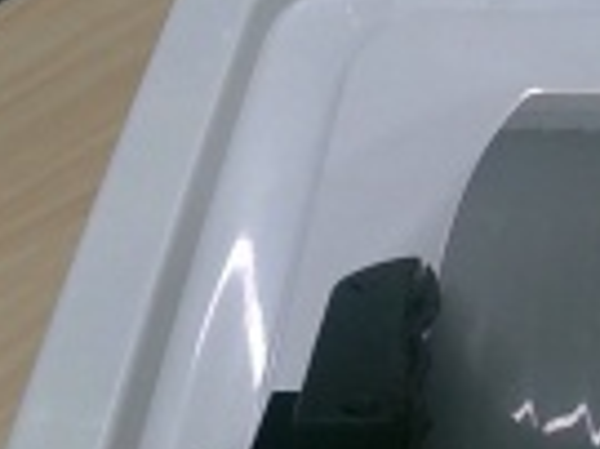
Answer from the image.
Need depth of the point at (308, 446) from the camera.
7.6 cm
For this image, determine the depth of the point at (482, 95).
17.2 cm
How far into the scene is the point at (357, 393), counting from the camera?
7.9 cm
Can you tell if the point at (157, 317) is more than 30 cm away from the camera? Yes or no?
no
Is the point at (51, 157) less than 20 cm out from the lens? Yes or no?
no
